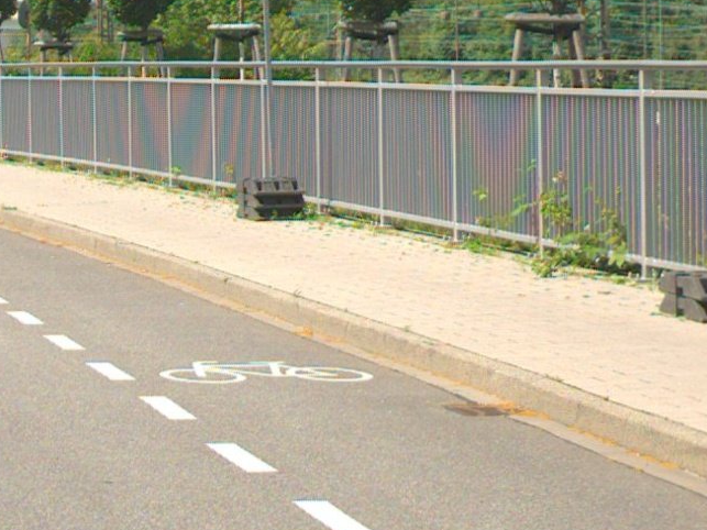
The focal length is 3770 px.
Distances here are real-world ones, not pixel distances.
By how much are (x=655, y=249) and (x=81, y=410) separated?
7.40 metres

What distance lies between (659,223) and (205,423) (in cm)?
768

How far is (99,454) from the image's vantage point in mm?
14370

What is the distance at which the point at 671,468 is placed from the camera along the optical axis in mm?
14058

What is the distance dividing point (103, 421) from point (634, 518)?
3.61 metres

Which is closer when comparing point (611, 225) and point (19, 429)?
point (19, 429)

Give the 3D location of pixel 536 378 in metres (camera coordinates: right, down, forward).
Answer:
(0.81, 0.50, 16.73)

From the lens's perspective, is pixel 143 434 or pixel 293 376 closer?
pixel 143 434

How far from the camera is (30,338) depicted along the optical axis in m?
20.4

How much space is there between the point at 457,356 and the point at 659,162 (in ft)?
15.6

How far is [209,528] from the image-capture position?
39.9ft

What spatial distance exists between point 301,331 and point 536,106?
553cm

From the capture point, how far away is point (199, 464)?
14.0m

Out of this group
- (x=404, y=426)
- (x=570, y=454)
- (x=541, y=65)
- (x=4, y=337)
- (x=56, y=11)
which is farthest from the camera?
(x=56, y=11)

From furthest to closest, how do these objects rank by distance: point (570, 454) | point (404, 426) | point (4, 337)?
point (4, 337), point (404, 426), point (570, 454)

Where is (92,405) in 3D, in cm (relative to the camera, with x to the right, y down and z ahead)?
(-113, 61, 1636)

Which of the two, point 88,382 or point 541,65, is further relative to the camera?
point 541,65

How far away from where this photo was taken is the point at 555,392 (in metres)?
16.4

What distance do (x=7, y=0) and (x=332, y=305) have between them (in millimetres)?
44295

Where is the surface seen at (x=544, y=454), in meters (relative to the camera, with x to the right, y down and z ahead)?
(0.73, 0.72, 14.57)

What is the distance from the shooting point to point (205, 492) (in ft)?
43.2

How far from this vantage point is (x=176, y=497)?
13.1 m

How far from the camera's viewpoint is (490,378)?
1759cm
